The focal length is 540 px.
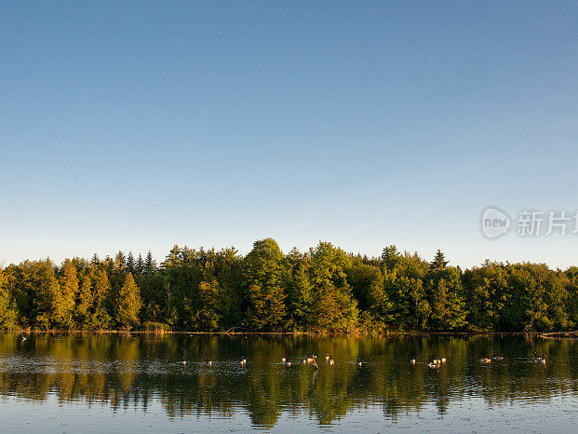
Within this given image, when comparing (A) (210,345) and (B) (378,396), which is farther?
(A) (210,345)

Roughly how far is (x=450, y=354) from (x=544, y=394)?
28204mm

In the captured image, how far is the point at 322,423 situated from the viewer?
2526 centimetres

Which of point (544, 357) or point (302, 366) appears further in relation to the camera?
point (544, 357)

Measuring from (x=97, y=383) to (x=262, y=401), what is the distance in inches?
521

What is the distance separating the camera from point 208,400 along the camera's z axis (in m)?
31.1

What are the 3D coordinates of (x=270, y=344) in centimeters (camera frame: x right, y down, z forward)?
(-261, 1812, 7742)

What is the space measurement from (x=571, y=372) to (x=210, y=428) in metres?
33.8

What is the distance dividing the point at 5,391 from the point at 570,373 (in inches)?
1640

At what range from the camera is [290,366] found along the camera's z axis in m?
48.3

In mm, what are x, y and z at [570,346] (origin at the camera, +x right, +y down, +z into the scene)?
(39650, 18337, 74573)

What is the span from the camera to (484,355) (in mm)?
60747

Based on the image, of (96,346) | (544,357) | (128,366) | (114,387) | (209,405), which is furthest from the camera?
(96,346)

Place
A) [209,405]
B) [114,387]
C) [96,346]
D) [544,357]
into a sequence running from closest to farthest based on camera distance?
[209,405] → [114,387] → [544,357] → [96,346]

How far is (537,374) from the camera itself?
4311cm

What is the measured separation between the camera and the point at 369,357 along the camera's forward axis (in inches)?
2291

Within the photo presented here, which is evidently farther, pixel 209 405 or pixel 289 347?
pixel 289 347

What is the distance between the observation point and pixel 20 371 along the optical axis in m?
43.6

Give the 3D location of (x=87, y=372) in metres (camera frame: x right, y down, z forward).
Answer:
(-15.79, 12.22, 43.52)

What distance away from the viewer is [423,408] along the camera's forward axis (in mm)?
29040

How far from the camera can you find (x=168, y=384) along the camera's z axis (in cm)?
3719

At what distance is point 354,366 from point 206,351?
21247mm

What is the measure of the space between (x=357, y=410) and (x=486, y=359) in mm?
27882
